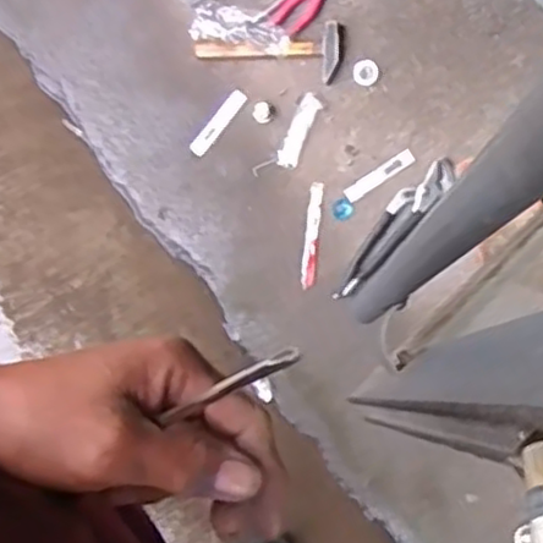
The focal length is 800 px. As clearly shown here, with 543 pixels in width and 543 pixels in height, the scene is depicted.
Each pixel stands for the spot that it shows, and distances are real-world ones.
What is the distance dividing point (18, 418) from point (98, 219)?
93.3 centimetres

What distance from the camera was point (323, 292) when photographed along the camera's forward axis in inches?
48.07

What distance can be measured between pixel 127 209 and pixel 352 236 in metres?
0.352

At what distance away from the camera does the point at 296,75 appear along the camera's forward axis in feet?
3.891

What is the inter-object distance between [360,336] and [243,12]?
520mm

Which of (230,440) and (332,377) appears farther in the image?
(332,377)

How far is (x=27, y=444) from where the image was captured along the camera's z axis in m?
0.333

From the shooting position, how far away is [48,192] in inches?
48.92

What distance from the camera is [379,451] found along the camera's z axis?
1222mm

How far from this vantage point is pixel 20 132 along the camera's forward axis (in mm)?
1250

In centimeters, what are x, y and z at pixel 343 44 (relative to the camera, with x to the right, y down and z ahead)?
(11.0, -34.7, 119.0)

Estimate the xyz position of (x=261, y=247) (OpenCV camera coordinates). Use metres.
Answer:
(-0.015, -0.039, 1.235)

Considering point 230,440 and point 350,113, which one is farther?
point 350,113

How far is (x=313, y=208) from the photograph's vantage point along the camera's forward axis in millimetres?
1219

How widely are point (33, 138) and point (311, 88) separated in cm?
44.2

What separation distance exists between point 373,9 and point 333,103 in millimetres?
160

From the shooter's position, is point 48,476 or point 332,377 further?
point 332,377

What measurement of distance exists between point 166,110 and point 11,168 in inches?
9.89

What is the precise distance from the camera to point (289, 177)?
1.218 metres

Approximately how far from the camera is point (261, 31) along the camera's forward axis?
1.175m

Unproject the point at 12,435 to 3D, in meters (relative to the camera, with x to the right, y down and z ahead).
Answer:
(-0.101, 0.062, 0.335)
